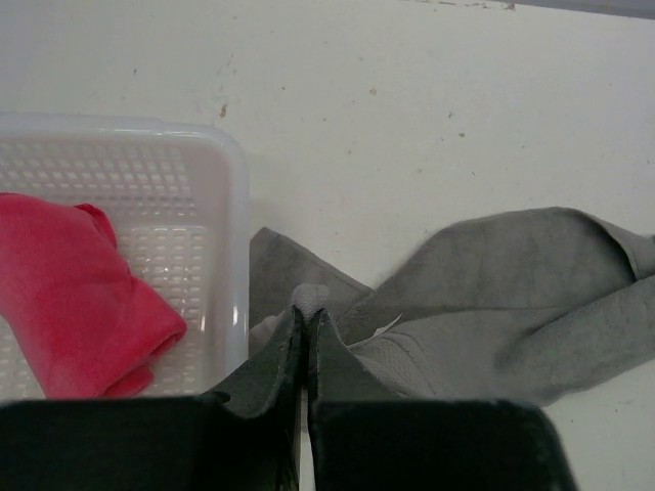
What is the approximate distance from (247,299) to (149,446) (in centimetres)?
22.5

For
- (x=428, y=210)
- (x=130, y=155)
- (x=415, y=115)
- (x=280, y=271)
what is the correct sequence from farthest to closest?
(x=415, y=115) > (x=428, y=210) > (x=280, y=271) > (x=130, y=155)

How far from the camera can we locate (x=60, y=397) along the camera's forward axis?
0.803 ft

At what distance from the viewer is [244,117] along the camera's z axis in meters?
0.408

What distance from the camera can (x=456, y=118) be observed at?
44.0 cm

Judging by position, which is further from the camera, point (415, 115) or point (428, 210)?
point (415, 115)

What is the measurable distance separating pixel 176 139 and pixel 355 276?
0.619 ft

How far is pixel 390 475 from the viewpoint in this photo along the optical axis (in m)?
0.030

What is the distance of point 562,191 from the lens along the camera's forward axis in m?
0.427

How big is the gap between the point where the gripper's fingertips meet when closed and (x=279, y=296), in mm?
209

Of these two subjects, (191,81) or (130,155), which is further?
(191,81)

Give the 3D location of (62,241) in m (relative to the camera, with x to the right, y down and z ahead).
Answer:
(-0.188, -0.005, 0.273)

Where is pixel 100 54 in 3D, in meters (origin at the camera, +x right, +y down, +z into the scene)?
(-0.243, -0.202, 0.410)

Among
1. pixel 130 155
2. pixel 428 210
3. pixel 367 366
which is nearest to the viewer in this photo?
pixel 130 155

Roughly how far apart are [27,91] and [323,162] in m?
0.299

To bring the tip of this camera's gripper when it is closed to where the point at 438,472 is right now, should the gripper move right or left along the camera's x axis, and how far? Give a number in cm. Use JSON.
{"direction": "right", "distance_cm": 1.6}

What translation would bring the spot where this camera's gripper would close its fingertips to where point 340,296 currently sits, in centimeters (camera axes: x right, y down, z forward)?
(1.4, 1.8, 21.2)

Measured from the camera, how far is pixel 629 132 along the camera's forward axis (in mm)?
465

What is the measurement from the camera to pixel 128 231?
13.88 inches

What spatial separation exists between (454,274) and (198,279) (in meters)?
0.236

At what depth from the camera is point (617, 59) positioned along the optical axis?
0.500 meters

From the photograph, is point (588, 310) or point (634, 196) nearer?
point (588, 310)

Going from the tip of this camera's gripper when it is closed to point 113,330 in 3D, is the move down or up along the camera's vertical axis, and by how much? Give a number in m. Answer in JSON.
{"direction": "down", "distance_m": 0.032}

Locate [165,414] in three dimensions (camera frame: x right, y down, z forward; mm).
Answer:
(-14, 14, 33)

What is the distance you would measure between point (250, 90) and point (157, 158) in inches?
6.62

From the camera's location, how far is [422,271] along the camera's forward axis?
14.62 inches

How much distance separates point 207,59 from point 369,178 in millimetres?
218
